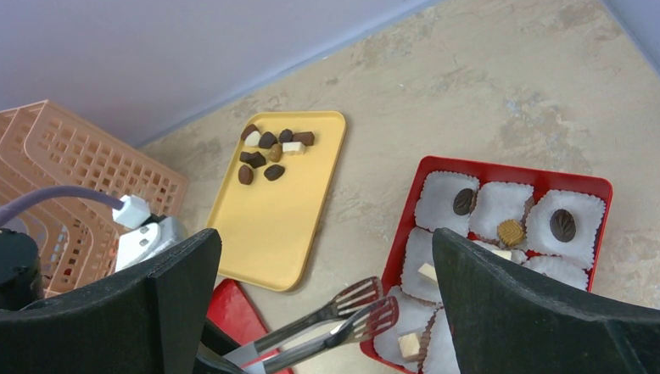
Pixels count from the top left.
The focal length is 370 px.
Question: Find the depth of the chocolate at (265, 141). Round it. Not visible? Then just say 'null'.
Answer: Approximately 65 centimeters.

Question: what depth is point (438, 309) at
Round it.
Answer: Depth: 42 centimeters.

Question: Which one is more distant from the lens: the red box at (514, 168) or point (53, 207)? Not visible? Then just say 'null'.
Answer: The farther one is point (53, 207).

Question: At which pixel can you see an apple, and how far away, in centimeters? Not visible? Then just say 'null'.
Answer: null

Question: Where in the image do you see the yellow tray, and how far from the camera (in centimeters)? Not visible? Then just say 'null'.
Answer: (276, 234), 59 centimeters

